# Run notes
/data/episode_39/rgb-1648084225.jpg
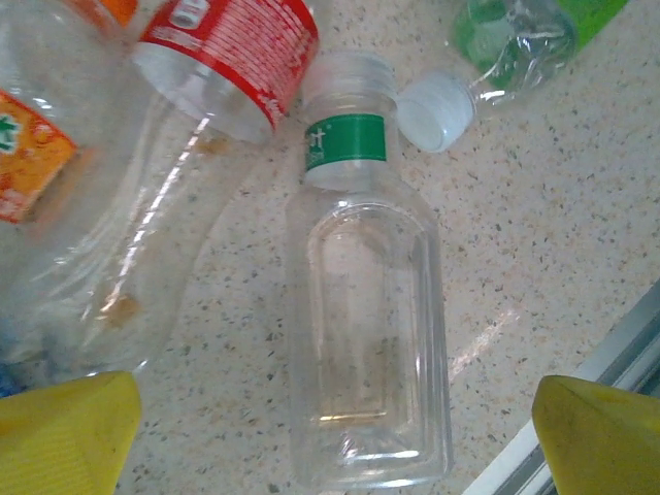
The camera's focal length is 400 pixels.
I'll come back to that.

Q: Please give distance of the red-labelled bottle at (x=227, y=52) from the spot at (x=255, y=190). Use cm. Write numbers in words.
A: Seven centimetres.
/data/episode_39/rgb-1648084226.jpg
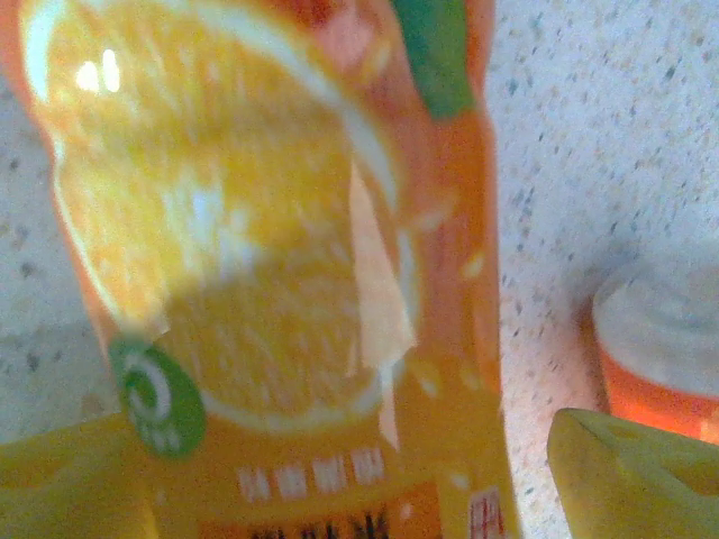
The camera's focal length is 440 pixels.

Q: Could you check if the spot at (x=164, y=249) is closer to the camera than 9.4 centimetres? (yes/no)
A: Yes.
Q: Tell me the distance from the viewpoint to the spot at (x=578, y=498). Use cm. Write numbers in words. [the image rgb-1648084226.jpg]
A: Eight centimetres.
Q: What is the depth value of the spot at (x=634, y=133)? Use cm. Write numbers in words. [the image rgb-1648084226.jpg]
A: Fourteen centimetres.
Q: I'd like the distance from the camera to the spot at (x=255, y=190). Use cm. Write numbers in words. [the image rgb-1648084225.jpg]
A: Nineteen centimetres.
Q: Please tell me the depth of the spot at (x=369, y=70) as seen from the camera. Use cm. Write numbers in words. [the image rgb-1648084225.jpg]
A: Sixteen centimetres.
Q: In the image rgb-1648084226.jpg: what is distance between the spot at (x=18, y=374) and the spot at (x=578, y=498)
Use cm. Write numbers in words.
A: Eleven centimetres.
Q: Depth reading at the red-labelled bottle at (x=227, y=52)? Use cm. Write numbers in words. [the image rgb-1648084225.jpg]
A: Fourteen centimetres.
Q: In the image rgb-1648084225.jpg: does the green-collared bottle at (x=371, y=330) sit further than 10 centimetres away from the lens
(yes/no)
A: Yes.
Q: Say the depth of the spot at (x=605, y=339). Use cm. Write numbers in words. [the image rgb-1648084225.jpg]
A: Twenty centimetres.
